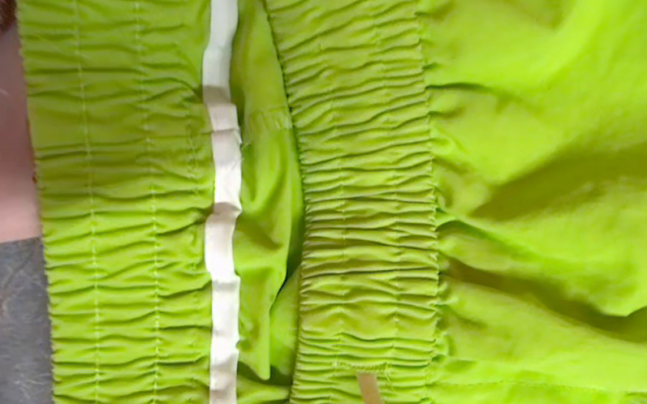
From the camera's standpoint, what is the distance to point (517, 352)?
0.176 meters

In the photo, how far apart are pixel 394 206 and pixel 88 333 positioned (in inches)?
4.18

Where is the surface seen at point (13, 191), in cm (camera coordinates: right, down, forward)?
(-9.5, -0.3, 17.1)

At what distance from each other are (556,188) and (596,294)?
0.120ft

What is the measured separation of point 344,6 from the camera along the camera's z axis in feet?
0.574

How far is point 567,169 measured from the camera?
18.5cm

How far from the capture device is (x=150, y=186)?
173 millimetres

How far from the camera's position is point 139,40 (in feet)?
0.565

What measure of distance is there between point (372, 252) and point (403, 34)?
66 mm

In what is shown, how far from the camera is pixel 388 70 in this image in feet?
0.583

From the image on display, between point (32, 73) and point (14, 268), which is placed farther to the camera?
point (14, 268)

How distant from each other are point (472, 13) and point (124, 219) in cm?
12.4

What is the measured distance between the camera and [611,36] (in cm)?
18.0

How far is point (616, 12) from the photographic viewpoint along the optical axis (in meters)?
0.178

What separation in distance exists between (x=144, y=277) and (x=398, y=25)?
0.362ft

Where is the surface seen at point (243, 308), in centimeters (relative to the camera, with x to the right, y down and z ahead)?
(-2.7, 3.5, 18.7)

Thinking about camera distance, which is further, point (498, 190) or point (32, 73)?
point (498, 190)

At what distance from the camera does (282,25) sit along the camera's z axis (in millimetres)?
177

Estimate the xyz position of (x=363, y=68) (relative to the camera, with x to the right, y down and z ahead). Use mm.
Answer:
(13, -39, 177)
